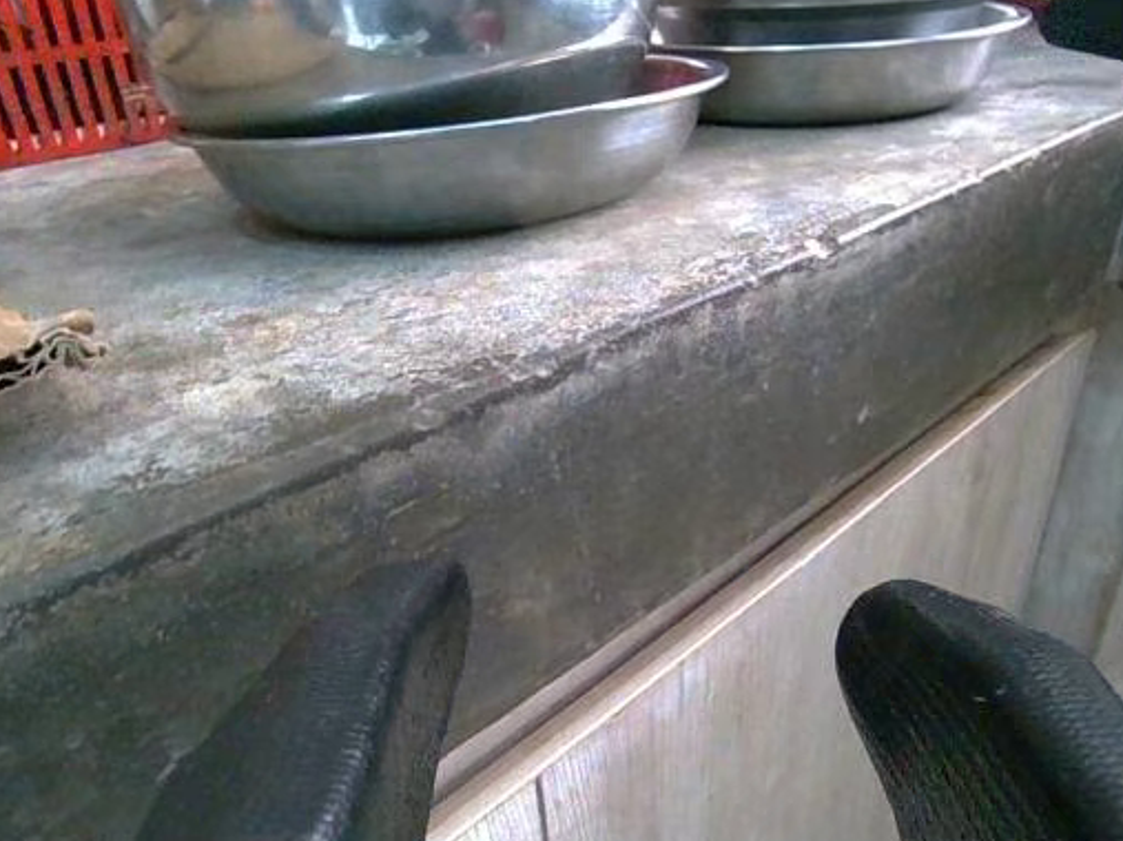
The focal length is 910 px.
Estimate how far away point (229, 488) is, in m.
0.136
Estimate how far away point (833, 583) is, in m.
0.289
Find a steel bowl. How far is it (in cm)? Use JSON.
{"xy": [532, 167], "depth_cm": 22.1}
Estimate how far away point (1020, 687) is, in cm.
7.2
